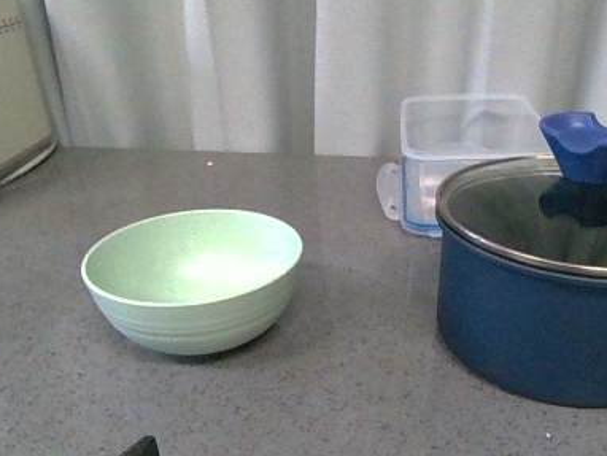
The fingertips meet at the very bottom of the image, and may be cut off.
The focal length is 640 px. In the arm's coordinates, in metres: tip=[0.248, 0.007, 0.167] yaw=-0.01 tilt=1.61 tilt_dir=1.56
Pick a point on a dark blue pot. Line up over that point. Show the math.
Dark blue pot: pixel (582, 296)
Where the gripper would land: below the image
Error right in the image ≈ 0.099 m
Error up in the image ≈ 0.195 m
Image right, in the arm's axes = (cos(yaw), sin(yaw)) = (cos(-0.01), sin(-0.01)) = (1.000, -0.010)
Image up, in the arm's axes = (-sin(yaw), cos(yaw)) = (0.010, 1.000)
Move = error right · image right + error up · image up = 0.099 · (1.000, -0.010) + 0.195 · (0.010, 1.000) = (0.101, 0.194) m
Target = tip + move = (0.248, 0.007) + (0.101, 0.194) = (0.349, 0.201) m
Length of the move = √(0.101² + 0.194²) = 0.219 m
Lined up to begin with (within 0.02 m)? 0.219 ≥ 0.02, so no
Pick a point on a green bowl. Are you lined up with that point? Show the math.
Green bowl: pixel (193, 280)
Where the gripper would land: below the image
Error right in the image ≈ -0.125 m
Error up in the image ≈ 0.324 m
Image right, in the arm's axes = (cos(yaw), sin(yaw)) = (cos(-0.01), sin(-0.01)) = (1.000, -0.010)
Image up, in the arm's axes = (-sin(yaw), cos(yaw)) = (0.010, 1.000)
Move = error right · image right + error up · image up = -0.125 · (1.000, -0.010) + 0.324 · (0.010, 1.000) = (-0.122, 0.325) m
Target = tip + move = (0.248, 0.007) + (-0.122, 0.325) = (0.126, 0.332) m
Length of the move = √((-0.122)² + 0.325²) = 0.347 m
Lined up (within 0.02 m)? 0.347 ≥ 0.02, so no
